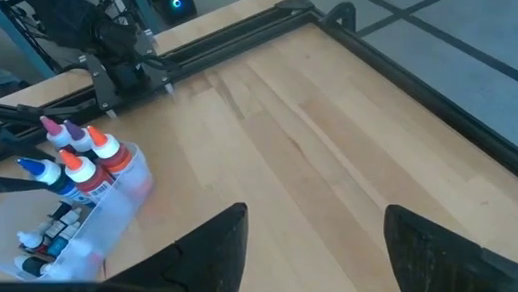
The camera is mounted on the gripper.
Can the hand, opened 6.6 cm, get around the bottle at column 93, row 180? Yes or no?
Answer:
yes
